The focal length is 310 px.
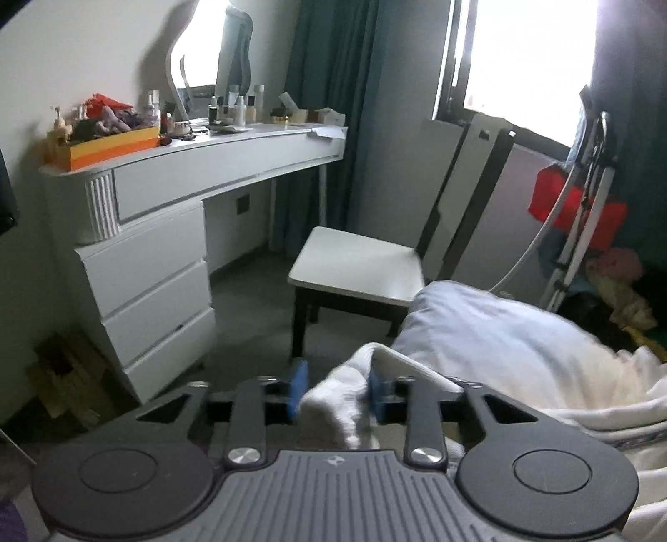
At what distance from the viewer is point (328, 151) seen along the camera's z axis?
1364mm

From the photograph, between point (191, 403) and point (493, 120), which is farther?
point (493, 120)

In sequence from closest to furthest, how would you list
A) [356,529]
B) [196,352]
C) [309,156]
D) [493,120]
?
[356,529] < [493,120] < [196,352] < [309,156]

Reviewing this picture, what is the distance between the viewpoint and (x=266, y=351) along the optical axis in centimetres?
119.4

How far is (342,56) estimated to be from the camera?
1.27 meters

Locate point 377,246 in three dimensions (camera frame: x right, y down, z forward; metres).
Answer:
(0.144, -0.149, 1.086)

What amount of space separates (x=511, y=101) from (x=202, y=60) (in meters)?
1.44

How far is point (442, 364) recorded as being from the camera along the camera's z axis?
13.28 inches

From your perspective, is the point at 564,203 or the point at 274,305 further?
the point at 274,305

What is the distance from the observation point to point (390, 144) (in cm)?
147.9

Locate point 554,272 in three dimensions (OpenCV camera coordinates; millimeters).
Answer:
(723, -55, 854)

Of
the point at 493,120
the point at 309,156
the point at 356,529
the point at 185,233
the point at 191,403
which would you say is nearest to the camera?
the point at 356,529

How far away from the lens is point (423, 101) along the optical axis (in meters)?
1.30

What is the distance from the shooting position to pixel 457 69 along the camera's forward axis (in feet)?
3.87

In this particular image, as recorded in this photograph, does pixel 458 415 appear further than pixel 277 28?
No

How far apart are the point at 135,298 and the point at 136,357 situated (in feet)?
0.60

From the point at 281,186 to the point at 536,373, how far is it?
1625 mm

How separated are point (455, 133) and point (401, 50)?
51.4 cm

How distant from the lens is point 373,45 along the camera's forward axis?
1199 mm

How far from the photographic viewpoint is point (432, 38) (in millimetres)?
1100

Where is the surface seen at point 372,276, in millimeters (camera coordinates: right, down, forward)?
(104, -37, 910)

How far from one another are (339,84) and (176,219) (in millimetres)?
1152

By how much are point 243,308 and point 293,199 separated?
0.69 m
